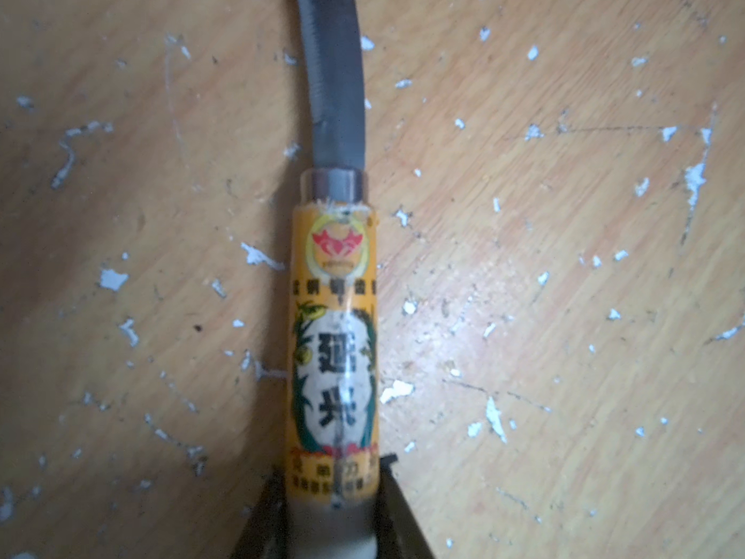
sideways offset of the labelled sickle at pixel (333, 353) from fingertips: 0.2 centimeters to the right.
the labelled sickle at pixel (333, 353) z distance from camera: 7.9 centimeters.
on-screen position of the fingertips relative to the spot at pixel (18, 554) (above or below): Above.
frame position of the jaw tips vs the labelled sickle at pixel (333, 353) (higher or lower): Lower.
